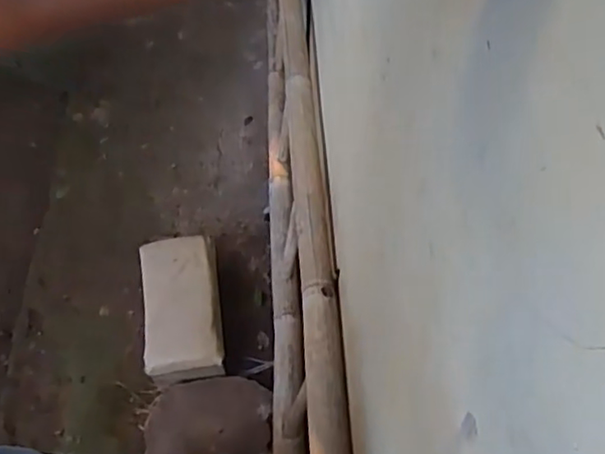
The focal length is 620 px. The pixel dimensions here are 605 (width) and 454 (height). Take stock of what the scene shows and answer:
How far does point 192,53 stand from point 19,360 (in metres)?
1.173

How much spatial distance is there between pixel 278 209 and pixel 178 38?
2.898ft

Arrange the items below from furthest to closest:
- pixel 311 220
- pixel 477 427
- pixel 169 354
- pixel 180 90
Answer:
pixel 180 90 > pixel 169 354 > pixel 311 220 > pixel 477 427

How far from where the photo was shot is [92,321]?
164.7cm

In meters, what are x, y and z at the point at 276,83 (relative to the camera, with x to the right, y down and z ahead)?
(-0.084, -0.464, 1.995)

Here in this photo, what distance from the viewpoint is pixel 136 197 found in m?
1.891

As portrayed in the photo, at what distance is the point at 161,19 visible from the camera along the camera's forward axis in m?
2.192

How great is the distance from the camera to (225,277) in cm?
174.9

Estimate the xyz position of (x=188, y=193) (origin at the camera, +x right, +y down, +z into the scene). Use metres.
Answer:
(-0.352, -0.103, 1.910)

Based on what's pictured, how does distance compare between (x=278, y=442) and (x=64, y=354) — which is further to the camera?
(x=64, y=354)

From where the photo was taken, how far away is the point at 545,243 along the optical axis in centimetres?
26.5

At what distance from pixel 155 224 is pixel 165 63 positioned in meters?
0.670

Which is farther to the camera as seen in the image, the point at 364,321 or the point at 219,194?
the point at 219,194

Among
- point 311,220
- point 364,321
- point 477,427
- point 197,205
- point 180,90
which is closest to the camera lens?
point 477,427

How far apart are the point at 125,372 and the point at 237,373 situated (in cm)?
28.3

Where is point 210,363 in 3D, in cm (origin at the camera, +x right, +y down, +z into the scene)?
(-21.1, 31.4, 142.6)

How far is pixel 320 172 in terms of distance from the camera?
4.291 ft

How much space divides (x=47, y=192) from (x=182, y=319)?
0.703m

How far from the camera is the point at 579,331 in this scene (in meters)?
0.239

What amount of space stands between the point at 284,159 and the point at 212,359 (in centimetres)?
64.1

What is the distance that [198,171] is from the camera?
6.379 ft

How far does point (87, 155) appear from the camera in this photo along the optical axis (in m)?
1.947

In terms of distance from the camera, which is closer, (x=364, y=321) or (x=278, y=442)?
(x=364, y=321)
